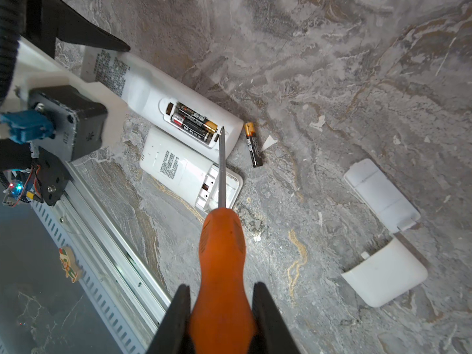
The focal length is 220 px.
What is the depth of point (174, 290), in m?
0.284
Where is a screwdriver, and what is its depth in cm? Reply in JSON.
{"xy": [222, 324], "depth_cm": 6.7}
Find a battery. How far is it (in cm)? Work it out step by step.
Pixel: (248, 127)
Edges: (247, 122), (258, 166)
Apparent span = √((258 − 247)² + (166 − 122)²) = 45 px
Physical span ≈ 4.3 cm
Distance from the camera = focal length × physical span / apparent span = 220 × 4.3 / 45 = 21.0 cm
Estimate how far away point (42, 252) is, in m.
0.399
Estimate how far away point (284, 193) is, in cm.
21.9
